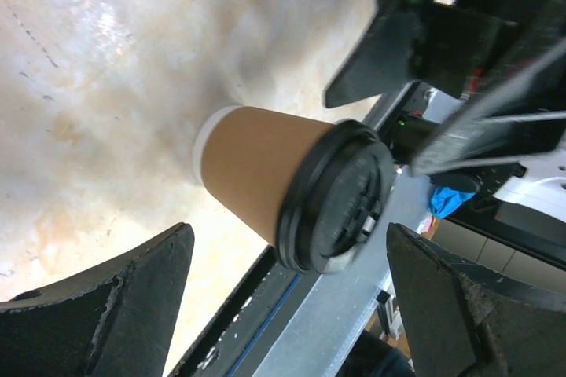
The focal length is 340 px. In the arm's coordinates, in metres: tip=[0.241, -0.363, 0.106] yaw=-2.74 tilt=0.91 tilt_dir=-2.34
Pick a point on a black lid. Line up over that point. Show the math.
Black lid: at (339, 188)
Spot straight below the gripper: (275, 225)
Gap right in the image ≈ 0.030 m
Gap up in the image ≈ 0.010 m
Image right, in the arm's axes = (cos(yaw), sin(yaw)) = (cos(-2.74), sin(-2.74)) = (-0.920, -0.391)
Image up, in the arm's axes = (-sin(yaw), cos(yaw)) = (0.391, -0.920)
Move = gap right · image right + gap up · image up = 0.030 · (-0.920, -0.391) + 0.010 · (0.391, -0.920) = (-0.024, -0.021) m
Goal = tip + move = (0.241, -0.363) + (-0.024, -0.021) = (0.217, -0.384) m
Length of the move = √((-0.024)² + (-0.021)²) = 0.032 m
Already lined up (within 0.02 m)? 0.032 ≥ 0.02, so no
